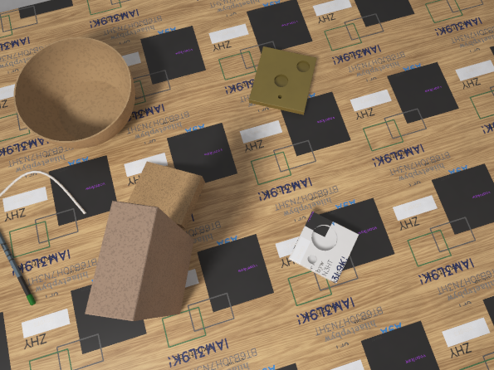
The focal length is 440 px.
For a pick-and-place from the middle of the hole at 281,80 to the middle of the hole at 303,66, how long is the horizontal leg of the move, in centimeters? roughly 4.2 cm
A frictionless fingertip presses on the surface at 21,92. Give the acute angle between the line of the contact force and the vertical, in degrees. roughly 86°
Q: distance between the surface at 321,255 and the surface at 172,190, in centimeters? roughly 22.3 cm
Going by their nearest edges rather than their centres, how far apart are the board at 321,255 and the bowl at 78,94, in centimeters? roughly 28.5 cm
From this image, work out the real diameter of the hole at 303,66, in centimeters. roughly 2.0 cm
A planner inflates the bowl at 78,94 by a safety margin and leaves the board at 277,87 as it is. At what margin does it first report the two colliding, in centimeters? roughly 16.3 cm
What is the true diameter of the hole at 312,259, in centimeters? roughly 1.2 cm
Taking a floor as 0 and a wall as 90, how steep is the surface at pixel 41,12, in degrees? roughly 0°
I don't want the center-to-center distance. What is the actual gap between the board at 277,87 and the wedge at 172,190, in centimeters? roughly 14.0 cm
